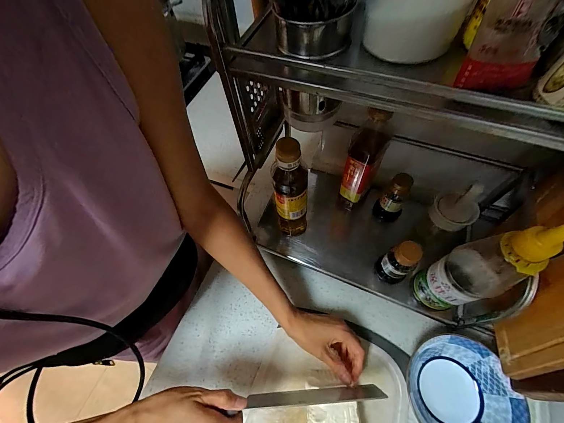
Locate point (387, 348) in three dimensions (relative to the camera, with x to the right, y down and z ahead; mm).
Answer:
(178, 230, 427)

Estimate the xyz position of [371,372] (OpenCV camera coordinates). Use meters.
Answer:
(0.145, 0.261, 0.411)

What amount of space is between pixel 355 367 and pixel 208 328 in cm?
26.4

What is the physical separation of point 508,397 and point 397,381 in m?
0.144

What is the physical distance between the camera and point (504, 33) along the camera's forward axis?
17.2 centimetres

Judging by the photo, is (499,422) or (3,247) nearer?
(3,247)

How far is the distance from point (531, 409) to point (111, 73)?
1.955 feet

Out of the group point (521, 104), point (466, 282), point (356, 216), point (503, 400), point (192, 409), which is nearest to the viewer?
point (521, 104)

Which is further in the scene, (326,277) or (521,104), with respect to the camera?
(326,277)

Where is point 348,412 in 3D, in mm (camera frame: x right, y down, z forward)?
(95, 287, 364)

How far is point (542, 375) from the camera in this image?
0.289 metres

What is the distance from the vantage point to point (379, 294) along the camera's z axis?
1.491 feet

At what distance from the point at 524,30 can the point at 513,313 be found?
314mm

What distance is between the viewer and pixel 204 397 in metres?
0.300

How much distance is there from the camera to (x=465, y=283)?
330 mm

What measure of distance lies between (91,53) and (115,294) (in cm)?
24.5

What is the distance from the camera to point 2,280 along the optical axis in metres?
0.185

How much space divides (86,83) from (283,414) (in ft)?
1.571

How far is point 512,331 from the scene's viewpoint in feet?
1.083

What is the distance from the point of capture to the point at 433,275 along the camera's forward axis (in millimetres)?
375

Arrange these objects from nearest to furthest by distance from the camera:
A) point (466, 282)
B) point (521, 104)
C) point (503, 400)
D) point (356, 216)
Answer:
1. point (521, 104)
2. point (466, 282)
3. point (503, 400)
4. point (356, 216)

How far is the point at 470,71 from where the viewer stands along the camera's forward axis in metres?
0.192

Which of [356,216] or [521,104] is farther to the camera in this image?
[356,216]
